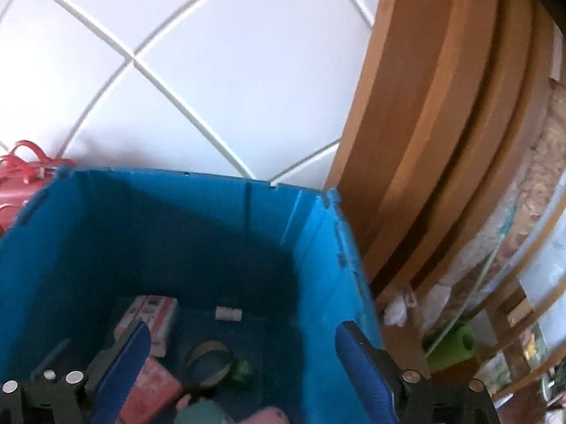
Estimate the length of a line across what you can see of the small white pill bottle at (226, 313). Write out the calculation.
Actual size ≈ 5.0 cm
Edge pixels: (214, 313), (241, 315)
Size in the image = √((241 − 214)² + (315 − 313)²) = 27 px
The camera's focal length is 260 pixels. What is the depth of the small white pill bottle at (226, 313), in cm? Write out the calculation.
Depth = focal length × actual size ÷ size in the image = 260 × 5.0 ÷ 27 = 48.1 cm
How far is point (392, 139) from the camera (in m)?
0.37
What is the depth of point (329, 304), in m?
0.24
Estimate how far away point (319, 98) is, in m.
0.42
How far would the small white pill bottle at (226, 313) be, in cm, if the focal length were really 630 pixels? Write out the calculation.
Depth = focal length × actual size ÷ size in the image = 630 × 5.0 ÷ 27 = 116.7 cm
